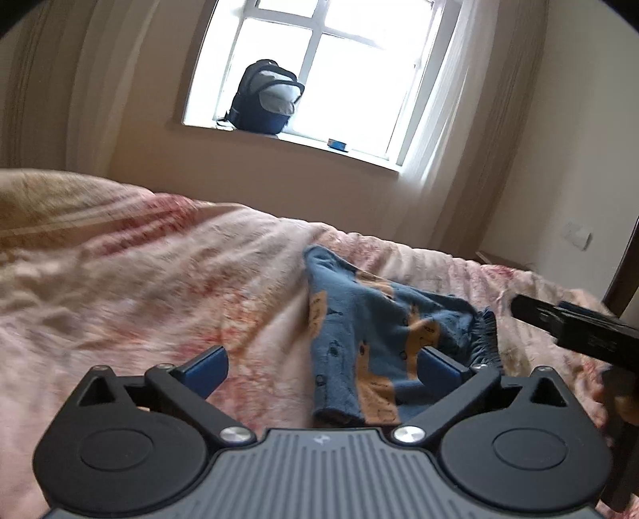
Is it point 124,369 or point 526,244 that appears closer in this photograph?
point 124,369

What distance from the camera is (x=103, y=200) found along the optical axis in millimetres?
339

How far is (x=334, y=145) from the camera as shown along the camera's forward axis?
6.181 ft

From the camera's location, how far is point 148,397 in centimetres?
8.0

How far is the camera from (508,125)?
143.9 centimetres

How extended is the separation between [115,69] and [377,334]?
74.58 inches

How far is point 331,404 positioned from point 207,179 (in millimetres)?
1677

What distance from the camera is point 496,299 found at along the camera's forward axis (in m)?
0.457

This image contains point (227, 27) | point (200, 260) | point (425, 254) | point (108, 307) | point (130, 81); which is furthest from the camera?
point (227, 27)

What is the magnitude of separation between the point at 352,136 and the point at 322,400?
2395 mm

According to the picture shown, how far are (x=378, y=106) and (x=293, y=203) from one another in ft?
4.135

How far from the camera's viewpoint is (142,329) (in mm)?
234

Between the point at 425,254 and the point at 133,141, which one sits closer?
the point at 425,254

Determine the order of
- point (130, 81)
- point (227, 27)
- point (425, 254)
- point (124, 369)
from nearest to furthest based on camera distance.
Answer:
1. point (124, 369)
2. point (425, 254)
3. point (130, 81)
4. point (227, 27)

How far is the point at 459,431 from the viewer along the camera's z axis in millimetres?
56

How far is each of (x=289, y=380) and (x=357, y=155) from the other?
5.315ft

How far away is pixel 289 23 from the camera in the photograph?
176.5 cm

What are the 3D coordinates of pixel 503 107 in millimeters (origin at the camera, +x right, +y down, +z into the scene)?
(1127, -1038, 1381)

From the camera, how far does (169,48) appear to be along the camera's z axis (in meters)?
1.165

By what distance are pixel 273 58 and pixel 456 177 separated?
1721 millimetres

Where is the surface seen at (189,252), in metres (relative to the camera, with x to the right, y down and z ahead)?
(-0.159, -0.024, 0.326)

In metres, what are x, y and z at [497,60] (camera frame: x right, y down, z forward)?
(1.081, -1.314, 1.229)

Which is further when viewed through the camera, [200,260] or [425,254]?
[425,254]
